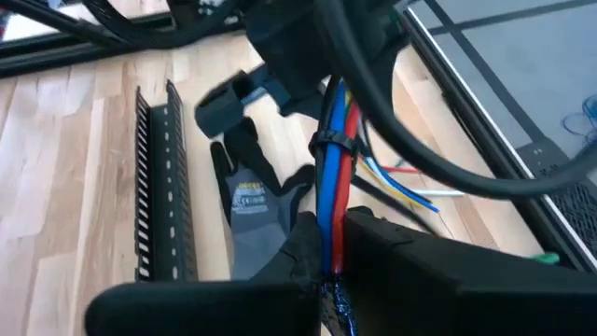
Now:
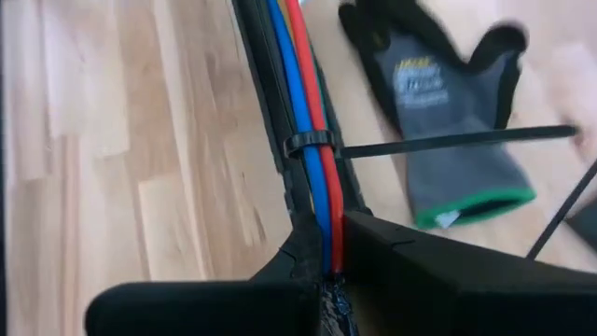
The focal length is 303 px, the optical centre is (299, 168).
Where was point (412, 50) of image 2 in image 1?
[249, 178]
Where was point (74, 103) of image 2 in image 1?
[6, 194]
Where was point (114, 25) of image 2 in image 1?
[56, 139]
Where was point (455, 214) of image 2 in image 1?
hidden
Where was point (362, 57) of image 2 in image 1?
[219, 178]
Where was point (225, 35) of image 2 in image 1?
[134, 155]
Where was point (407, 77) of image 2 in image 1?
[241, 193]
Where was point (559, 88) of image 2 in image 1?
hidden
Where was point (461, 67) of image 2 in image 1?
[276, 190]
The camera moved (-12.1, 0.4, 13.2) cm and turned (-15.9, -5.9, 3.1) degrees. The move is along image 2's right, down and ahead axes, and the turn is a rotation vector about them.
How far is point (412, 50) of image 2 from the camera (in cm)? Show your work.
Same point in image 1: (249, 178)
Lens distortion: small
With the camera's turn undone = (249, 178) rotated by (15.9, 5.9, -3.1) degrees = (278, 95)
Parallax in x = 278 − 412 = -134 px
Pixels from centre = 278 − 299 = -21 px
Depth = (focal length × move right − pixels from centre × move ahead) ÷ parallax = (303 × (-12.1) − (-21) × 13.2) ÷ (-134) = (-3666.3 − (-277.2)) ÷ (-134) = -3389.1 ÷ (-134) = 25.3 cm
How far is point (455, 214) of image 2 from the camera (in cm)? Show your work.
Same point in image 1: hidden, so can't triangulate
Estimated depth ≈ 21.2 cm
